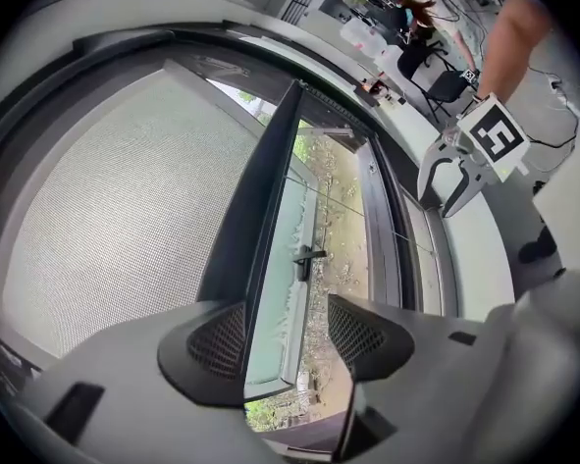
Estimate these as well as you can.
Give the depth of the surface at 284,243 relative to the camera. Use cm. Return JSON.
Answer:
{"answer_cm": 48}
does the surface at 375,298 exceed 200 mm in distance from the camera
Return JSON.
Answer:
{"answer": true}
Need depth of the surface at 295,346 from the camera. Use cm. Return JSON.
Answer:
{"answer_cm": 38}
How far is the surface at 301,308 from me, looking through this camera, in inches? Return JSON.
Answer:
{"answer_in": 17}
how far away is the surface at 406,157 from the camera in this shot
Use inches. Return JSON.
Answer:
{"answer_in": 19}
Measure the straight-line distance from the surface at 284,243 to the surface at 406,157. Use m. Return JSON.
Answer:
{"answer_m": 0.61}
